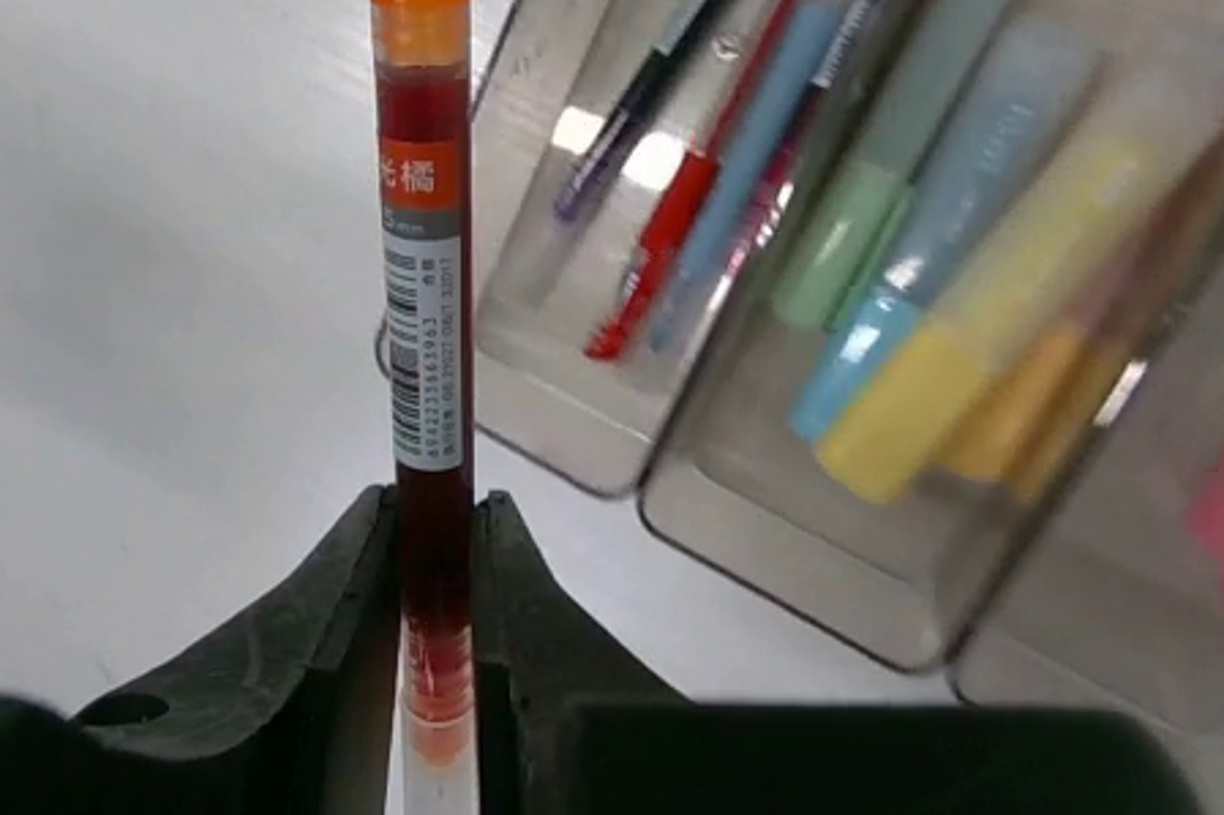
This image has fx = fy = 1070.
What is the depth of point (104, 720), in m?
0.07
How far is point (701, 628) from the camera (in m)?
0.32
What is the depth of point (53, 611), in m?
0.41
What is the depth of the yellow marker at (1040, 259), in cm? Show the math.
Actual size ≈ 13.3 cm
Edge pixels: (853, 489), (1219, 42)
Size in the image = √((1219 - 853)² + (489 - 42)²) = 578 px
Distance from the camera = focal length × actual size / size in the image = 1070 × 13.3 / 578 = 24.6 cm
